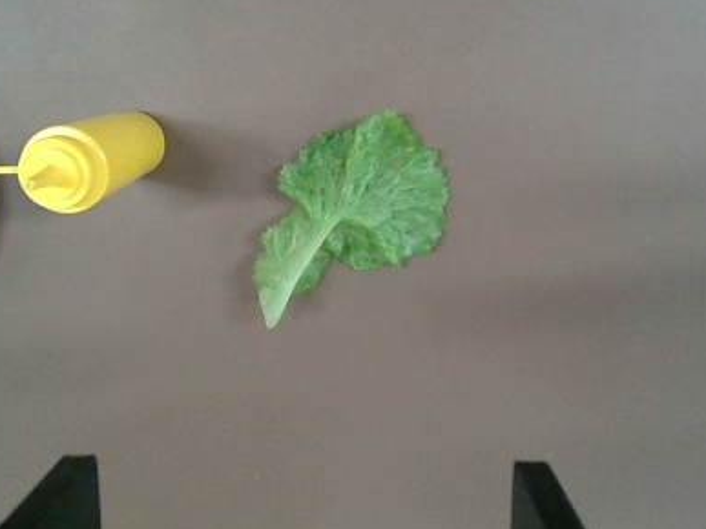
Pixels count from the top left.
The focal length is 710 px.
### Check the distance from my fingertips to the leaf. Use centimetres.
35.3 centimeters

